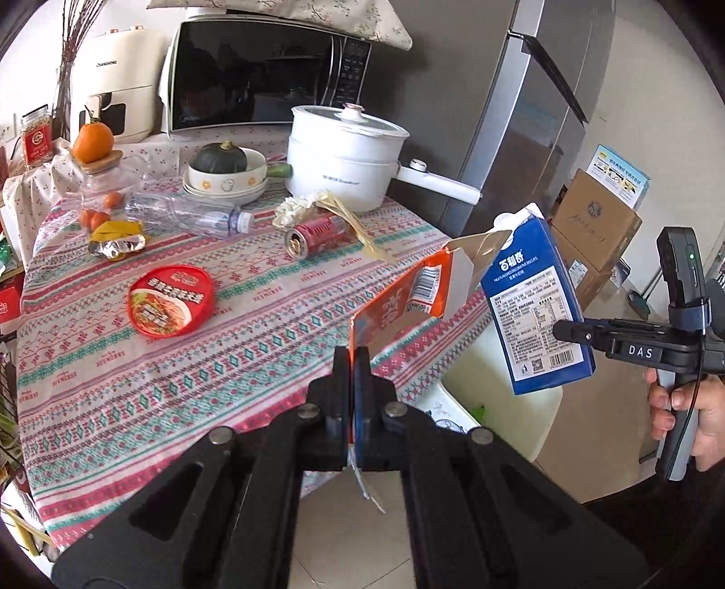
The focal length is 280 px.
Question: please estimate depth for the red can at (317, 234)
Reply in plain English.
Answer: Roughly 38.1 cm from the viewpoint.

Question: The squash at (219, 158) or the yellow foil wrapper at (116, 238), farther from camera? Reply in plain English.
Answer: I think the squash.

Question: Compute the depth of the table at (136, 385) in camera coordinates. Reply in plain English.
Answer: Depth: 20.2 cm.

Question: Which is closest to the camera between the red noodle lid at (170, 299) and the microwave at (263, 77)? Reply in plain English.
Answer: It's the red noodle lid.

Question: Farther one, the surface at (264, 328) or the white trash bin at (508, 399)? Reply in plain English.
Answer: The white trash bin at (508, 399), it's more distant.

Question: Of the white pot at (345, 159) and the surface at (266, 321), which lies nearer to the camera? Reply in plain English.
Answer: I'd say the surface at (266, 321).

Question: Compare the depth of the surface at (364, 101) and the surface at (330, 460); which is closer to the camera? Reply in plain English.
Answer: The surface at (330, 460) is closer to the camera.

